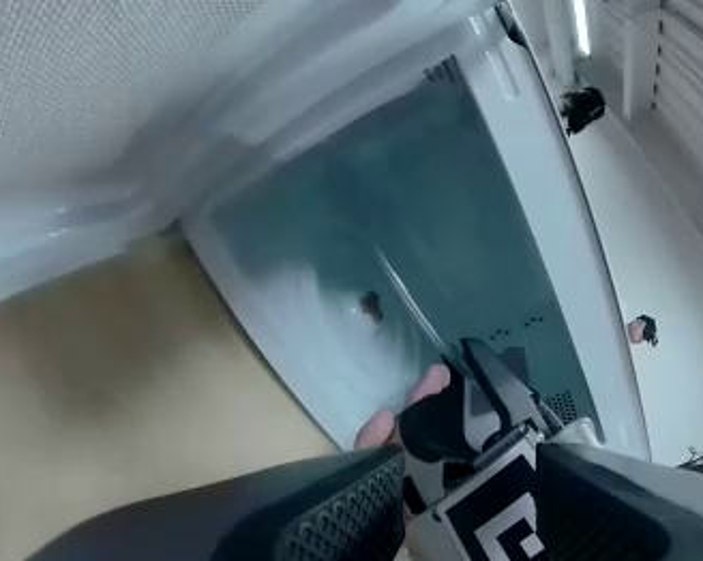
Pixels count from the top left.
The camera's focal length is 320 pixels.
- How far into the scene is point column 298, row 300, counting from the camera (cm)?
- 27.6 cm
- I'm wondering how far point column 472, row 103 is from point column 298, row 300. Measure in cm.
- 19.6 cm
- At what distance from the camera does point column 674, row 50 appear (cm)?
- 154.2 cm
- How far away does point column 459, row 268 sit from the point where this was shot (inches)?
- 16.9 in
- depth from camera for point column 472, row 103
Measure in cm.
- 13.9 cm
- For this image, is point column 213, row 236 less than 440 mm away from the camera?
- yes
